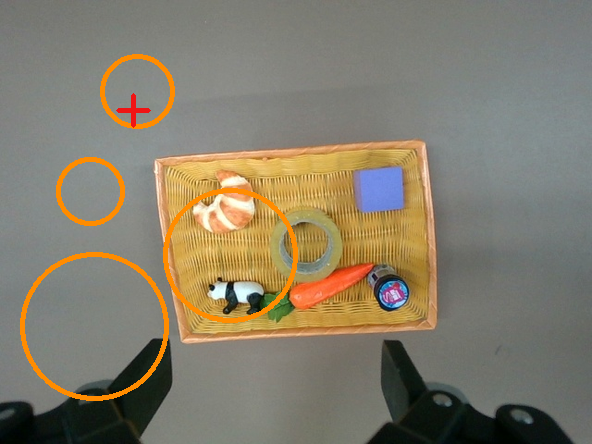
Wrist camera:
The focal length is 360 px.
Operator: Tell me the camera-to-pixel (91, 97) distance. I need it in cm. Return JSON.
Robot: {"estimate_cm": 57}
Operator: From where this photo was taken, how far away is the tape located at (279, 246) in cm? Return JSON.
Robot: {"estimate_cm": 55}
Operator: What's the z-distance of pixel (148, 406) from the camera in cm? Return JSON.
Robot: {"estimate_cm": 13}
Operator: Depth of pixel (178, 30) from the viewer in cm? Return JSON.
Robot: {"estimate_cm": 56}
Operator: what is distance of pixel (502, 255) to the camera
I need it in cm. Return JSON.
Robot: {"estimate_cm": 59}
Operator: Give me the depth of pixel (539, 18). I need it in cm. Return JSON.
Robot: {"estimate_cm": 55}
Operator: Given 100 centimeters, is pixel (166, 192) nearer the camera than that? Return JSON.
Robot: {"estimate": true}
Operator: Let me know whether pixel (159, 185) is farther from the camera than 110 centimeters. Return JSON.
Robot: {"estimate": false}
